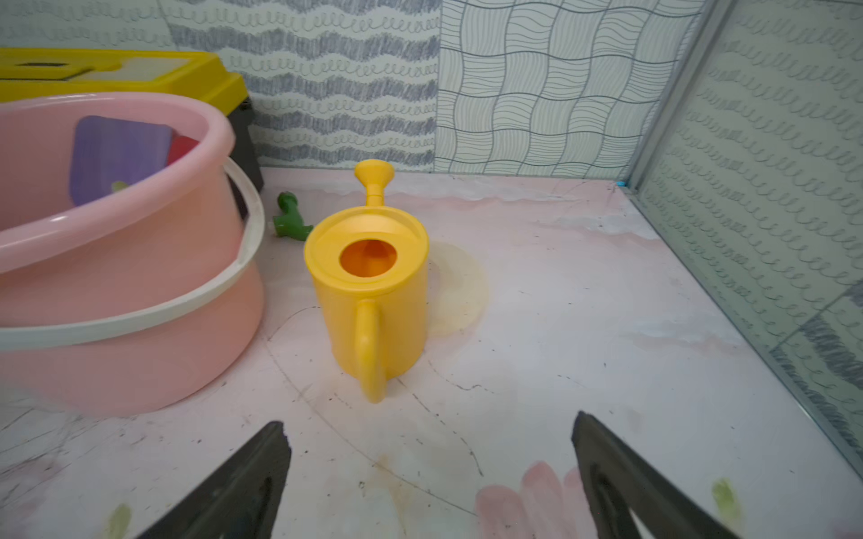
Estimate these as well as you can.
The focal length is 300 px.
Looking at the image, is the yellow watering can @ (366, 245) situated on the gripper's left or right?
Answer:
Left!
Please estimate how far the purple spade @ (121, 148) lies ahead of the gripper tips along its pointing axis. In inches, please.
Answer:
Close to 8.0 in.
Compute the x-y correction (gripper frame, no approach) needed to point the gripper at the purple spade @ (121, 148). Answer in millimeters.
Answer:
The gripper should go 262 mm to the left and 55 mm up.
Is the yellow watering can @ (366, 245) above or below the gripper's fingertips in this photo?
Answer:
The yellow watering can @ (366, 245) appears above the gripper's fingertips in the photo.
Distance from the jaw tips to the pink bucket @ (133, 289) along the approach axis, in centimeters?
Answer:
Close to 8.6 cm.
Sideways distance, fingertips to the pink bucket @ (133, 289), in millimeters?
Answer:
Best guess: 172 mm to the left.
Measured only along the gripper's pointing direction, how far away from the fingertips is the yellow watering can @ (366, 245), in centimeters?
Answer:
Around 15.5 cm to go.
